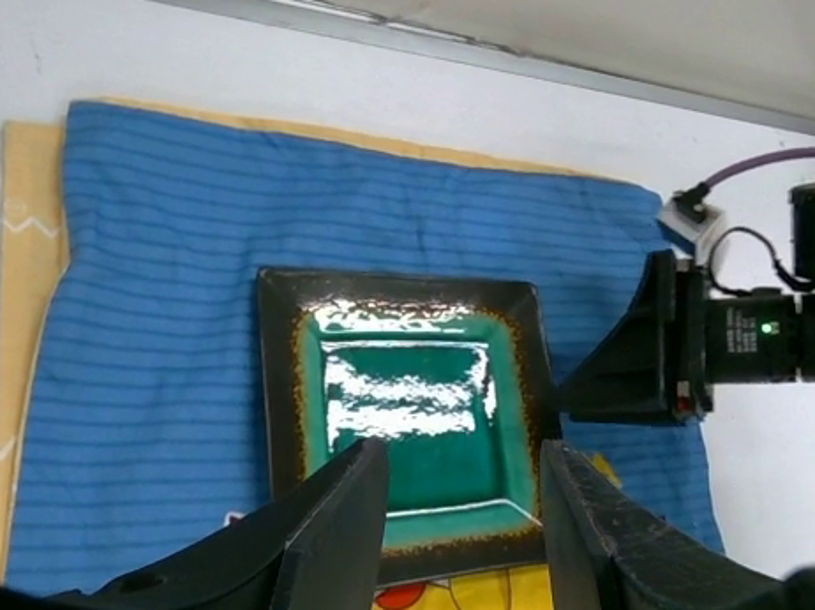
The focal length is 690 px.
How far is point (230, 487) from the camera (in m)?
0.415
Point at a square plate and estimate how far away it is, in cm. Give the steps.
Location: (424, 365)
Edges: (402, 275), (423, 579)
Apparent span = √((423 - 402)² + (579 - 275)²) = 305 px
True span ≈ 20.5 cm
Depth = focal length × true span / apparent span = 690 × 20.5 / 305 = 46.4 cm
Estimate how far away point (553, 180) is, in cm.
57.6
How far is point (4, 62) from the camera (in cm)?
43.1
